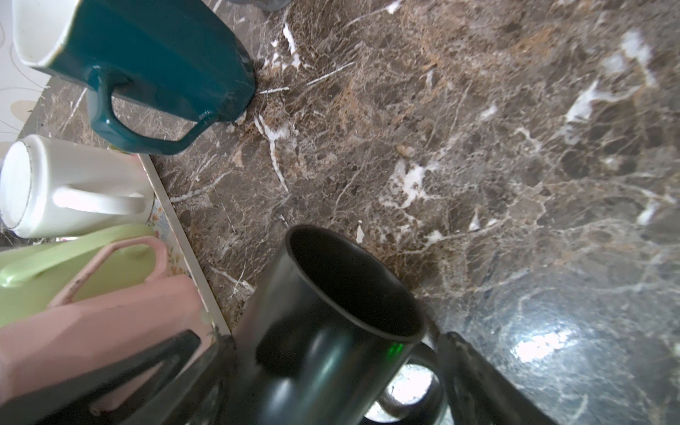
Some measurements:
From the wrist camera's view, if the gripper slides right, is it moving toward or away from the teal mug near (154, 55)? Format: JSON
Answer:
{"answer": "away from"}
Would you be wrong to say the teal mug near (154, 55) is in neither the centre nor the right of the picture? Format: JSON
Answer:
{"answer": "no"}
